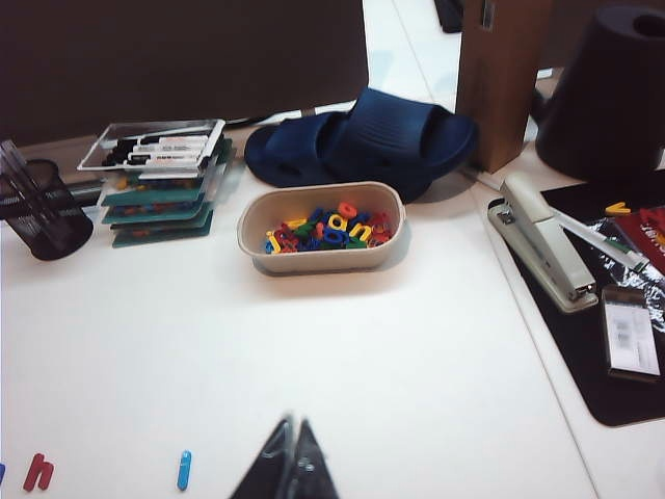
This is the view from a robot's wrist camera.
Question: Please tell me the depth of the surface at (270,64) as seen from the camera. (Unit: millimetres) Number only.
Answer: 696

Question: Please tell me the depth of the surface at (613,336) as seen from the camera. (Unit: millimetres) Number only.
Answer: 434

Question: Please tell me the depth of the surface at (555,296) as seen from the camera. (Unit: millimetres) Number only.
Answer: 477

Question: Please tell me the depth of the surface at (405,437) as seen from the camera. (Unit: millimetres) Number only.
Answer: 410

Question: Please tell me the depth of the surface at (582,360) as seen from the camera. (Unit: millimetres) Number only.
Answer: 436

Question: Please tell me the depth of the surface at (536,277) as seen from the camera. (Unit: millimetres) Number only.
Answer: 499

